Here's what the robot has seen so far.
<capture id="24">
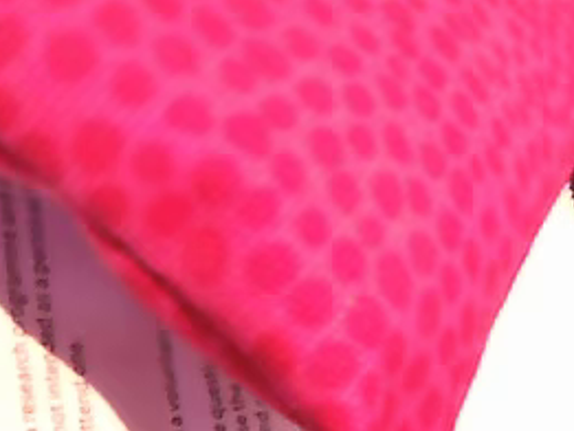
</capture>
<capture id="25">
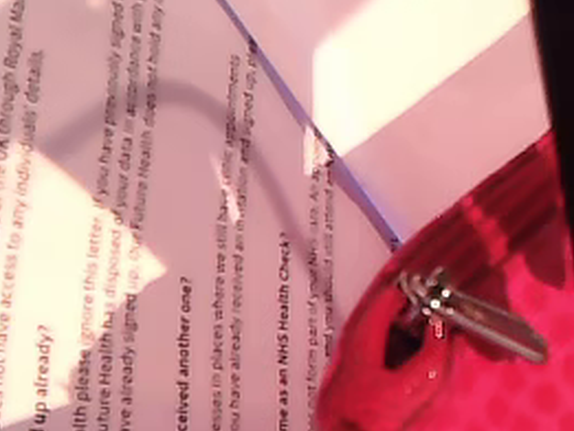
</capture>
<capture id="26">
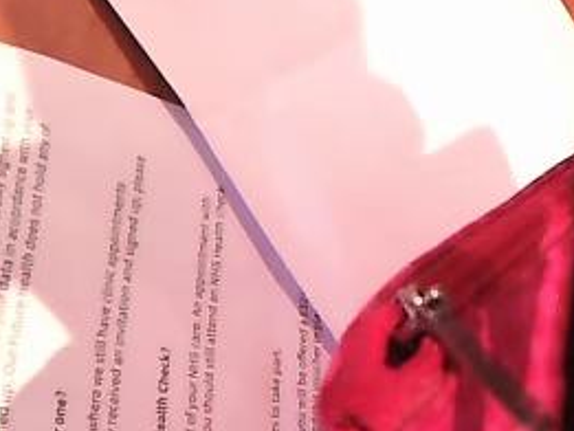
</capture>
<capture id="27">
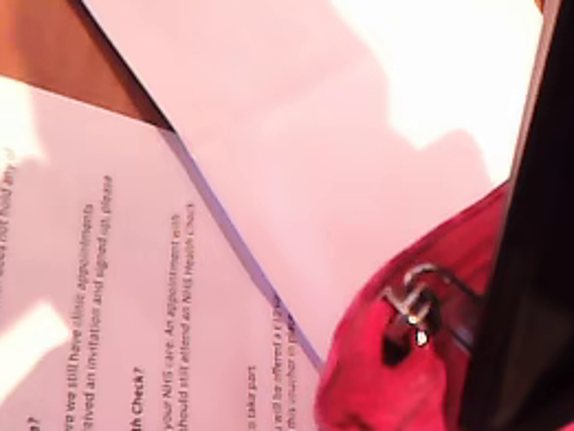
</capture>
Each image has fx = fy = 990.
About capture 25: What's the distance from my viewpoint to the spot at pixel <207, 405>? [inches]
The depth is 8.1 in.
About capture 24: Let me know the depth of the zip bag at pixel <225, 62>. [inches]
It's about 5.1 in away.
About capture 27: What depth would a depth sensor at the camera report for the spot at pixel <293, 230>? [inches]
It's roughly 11.4 in from the lens.
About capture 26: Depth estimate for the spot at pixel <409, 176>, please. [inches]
Maybe 12.5 in.
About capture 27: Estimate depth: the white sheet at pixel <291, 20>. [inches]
The white sheet at pixel <291, 20> sits about 12.5 in away.
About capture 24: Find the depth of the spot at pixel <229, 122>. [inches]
It's about 4.9 in away.
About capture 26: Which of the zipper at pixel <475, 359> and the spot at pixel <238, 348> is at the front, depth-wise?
The zipper at pixel <475, 359> is the nearer one.
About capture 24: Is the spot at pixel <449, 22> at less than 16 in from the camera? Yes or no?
yes
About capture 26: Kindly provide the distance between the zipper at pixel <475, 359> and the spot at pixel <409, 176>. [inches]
About 6.9 in apart.
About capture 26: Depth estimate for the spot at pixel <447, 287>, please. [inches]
5.9 in, roughly.
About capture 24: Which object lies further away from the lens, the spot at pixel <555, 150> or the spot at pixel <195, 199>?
That would be the spot at pixel <555, 150>.
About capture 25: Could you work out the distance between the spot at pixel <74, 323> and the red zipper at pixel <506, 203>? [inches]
roughly 3.4 in
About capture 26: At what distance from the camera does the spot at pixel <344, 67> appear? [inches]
Roughly 12.4 in from the viewpoint.
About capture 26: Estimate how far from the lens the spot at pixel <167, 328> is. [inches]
Its depth is about 9.7 in.
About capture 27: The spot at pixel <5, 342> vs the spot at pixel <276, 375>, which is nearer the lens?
Closer: the spot at pixel <5, 342>
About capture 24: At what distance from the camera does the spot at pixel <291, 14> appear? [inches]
It's 5.6 in away.
